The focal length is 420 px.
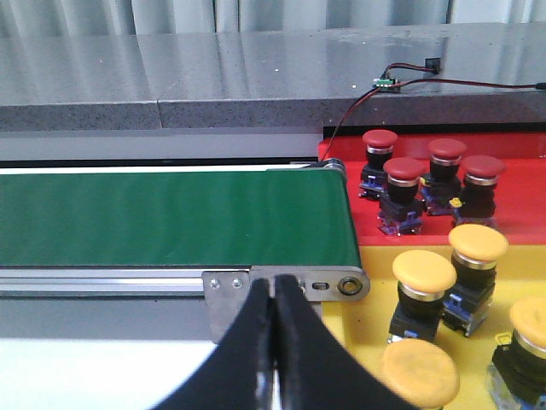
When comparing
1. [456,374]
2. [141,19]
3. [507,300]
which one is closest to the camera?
[456,374]

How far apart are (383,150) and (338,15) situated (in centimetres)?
76.2

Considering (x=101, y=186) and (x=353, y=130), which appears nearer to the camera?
(x=101, y=186)

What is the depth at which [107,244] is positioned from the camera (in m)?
0.32

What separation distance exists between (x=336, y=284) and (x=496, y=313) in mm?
143

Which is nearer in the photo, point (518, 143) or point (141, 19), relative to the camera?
point (518, 143)

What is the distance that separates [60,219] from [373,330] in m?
0.27

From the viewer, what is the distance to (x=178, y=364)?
12.14 inches

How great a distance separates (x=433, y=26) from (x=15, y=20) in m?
1.08

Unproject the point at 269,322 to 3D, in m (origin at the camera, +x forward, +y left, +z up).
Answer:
(0.088, 0.000, -0.026)

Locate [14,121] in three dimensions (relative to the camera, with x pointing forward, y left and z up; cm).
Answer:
(58.4, 35.1, 10.1)

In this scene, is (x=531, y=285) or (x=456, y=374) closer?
(x=456, y=374)

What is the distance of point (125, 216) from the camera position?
356 mm

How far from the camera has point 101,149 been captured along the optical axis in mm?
615

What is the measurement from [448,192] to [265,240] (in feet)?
0.75

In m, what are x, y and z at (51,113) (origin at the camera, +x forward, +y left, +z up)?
(0.573, 0.295, 0.111)

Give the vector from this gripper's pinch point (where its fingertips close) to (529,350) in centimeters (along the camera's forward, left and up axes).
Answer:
(11.1, -13.6, -5.2)

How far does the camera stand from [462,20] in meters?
1.05

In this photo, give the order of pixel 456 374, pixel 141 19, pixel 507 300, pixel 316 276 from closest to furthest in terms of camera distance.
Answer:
pixel 456 374 → pixel 316 276 → pixel 507 300 → pixel 141 19

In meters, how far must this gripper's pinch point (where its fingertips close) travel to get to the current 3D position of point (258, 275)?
0.17

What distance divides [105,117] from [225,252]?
35.7cm

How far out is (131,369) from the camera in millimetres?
307

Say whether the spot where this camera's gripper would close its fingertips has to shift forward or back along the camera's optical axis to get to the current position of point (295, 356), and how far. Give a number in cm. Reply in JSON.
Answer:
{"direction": "back", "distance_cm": 4.1}

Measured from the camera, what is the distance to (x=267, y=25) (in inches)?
43.44

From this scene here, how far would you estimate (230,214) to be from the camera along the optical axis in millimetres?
350

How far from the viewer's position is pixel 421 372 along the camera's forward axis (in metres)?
0.20

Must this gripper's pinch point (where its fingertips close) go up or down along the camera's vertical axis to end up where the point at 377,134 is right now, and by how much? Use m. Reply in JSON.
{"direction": "up", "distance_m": 0.099}
